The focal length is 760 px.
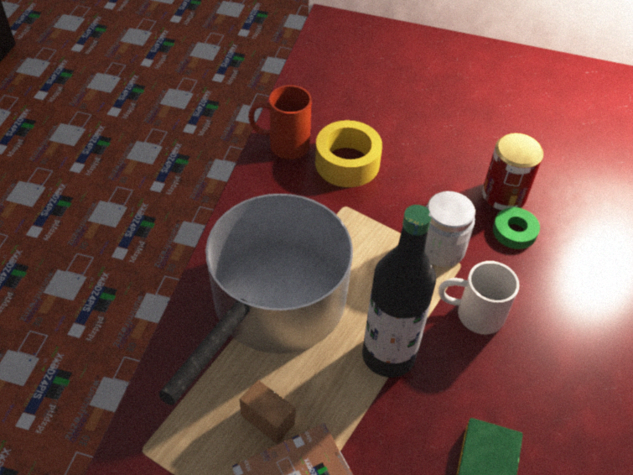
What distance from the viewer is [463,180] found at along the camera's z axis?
4.218 ft

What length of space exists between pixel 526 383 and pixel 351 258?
0.298 metres

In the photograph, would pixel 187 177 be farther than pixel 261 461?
Yes

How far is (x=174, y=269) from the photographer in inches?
89.33

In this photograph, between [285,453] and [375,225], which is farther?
[375,225]

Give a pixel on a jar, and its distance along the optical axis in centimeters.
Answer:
(448, 227), 109.6 centimeters

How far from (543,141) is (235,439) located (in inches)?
29.89

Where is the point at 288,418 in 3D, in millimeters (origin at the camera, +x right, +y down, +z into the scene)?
(-35, 229, 965)

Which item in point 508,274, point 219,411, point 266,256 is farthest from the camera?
point 266,256

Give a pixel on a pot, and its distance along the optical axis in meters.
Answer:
[272, 273], 1.148 meters

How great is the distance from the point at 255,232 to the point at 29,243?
140.0 centimetres

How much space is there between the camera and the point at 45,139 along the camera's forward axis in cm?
259.0

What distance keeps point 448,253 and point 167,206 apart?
1.453 m

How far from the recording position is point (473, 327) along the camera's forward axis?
1094 mm

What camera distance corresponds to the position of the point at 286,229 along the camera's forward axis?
1.155m

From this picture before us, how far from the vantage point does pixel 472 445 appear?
0.965 m

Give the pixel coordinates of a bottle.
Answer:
[400, 300]

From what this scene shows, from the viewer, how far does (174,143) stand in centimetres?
259.7

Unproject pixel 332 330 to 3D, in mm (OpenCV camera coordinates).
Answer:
(23, 132, 1088)

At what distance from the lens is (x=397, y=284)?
0.896 meters
